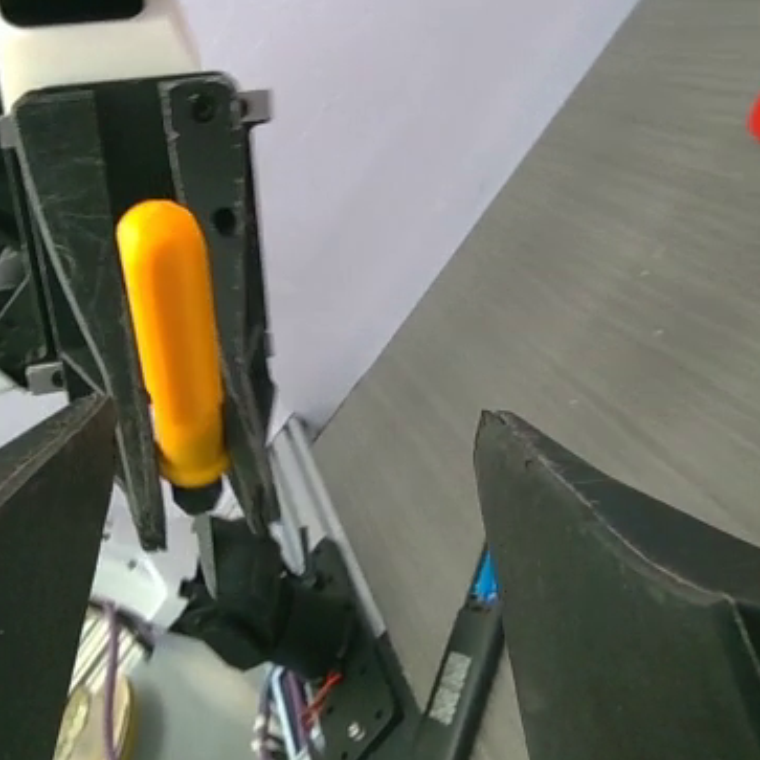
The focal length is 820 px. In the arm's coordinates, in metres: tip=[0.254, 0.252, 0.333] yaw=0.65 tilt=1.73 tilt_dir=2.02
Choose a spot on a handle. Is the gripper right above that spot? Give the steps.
Handle: pixel (170, 336)
Where the gripper would land: right of the picture
Offset right in the picture ≈ -0.017 m
Offset up in the picture ≈ 0.023 m
Picture right, in the arm's axes = (cos(yaw), sin(yaw)) = (cos(0.65), sin(0.65)) = (0.796, 0.605)
Picture up, in the arm's axes = (-sin(yaw), cos(yaw)) = (-0.605, 0.796)
Move = offset right * picture right + offset up * picture up = -0.017 * (0.796, 0.605) + 0.023 * (-0.605, 0.796) = (-0.027, 0.008) m
New position = tip + move = (0.254, 0.252) + (-0.027, 0.008) = (0.227, 0.260) m
Distance to move = sqrt((-0.027)^2 + 0.008^2) = 0.028 m
Lined up (within 0.02 m)? 0.028 >= 0.02, so no
